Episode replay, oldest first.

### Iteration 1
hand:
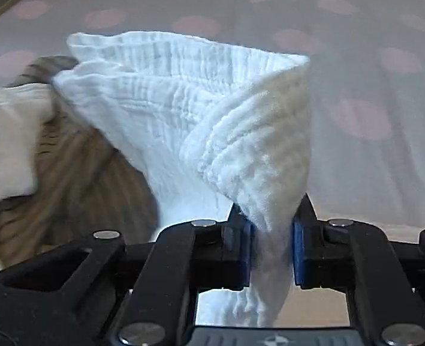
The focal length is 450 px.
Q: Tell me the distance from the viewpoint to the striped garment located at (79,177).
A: Around 37.4 cm
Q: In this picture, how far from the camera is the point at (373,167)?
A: Around 43.7 cm
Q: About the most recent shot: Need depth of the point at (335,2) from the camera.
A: Around 75.4 cm

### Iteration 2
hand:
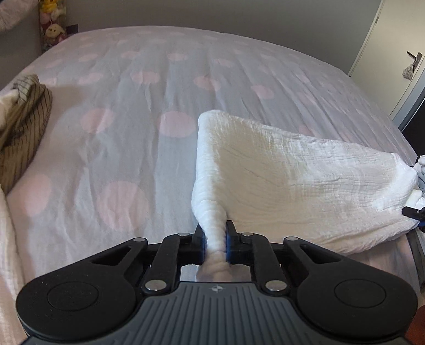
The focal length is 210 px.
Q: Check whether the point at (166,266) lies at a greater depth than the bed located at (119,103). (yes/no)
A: No

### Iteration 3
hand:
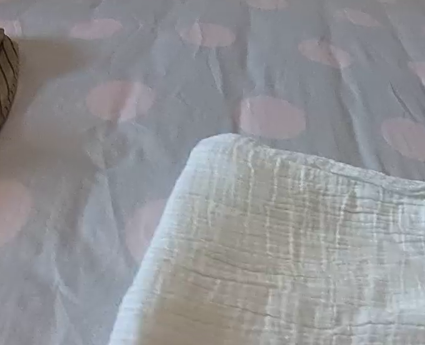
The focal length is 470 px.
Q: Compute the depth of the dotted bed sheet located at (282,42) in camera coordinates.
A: Around 59.4 cm

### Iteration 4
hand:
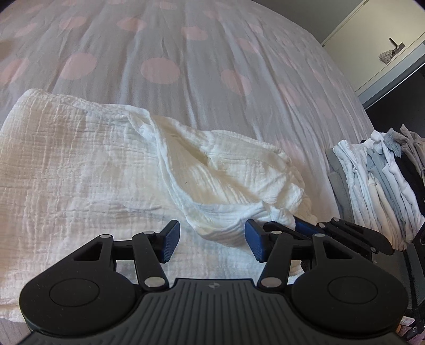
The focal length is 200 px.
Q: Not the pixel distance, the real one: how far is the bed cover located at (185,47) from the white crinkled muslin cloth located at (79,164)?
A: Around 31.9 cm
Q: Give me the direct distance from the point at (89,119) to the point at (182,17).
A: Around 42.5 cm
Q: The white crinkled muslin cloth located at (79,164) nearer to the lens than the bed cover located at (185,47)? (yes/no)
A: Yes

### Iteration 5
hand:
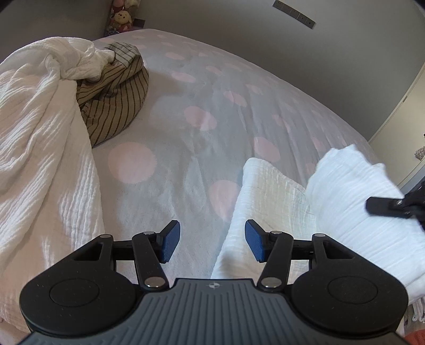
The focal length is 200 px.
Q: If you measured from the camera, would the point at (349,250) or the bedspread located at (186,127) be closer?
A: The point at (349,250)
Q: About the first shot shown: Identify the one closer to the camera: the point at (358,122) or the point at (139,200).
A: The point at (139,200)
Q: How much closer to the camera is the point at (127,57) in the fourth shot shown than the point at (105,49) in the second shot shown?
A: 27.9 cm
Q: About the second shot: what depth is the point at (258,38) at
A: Around 159.8 cm
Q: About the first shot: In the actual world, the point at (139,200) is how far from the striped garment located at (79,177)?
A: Around 5.5 cm
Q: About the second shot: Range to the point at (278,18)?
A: Around 143.3 cm
